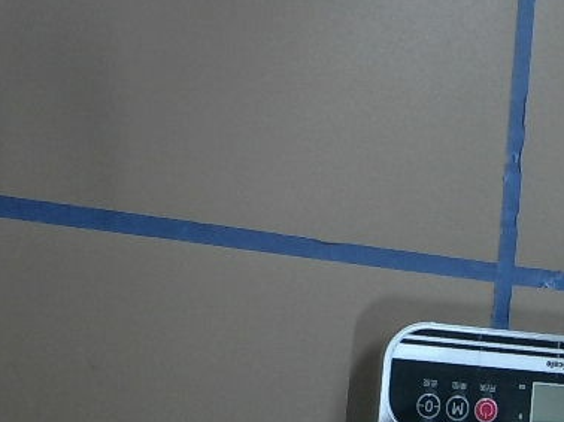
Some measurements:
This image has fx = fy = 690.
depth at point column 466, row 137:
362 mm
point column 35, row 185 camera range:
322 mm
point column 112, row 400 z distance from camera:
323 mm
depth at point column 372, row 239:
350 mm
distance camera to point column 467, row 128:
363 mm
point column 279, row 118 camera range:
345 mm
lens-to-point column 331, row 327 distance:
344 mm
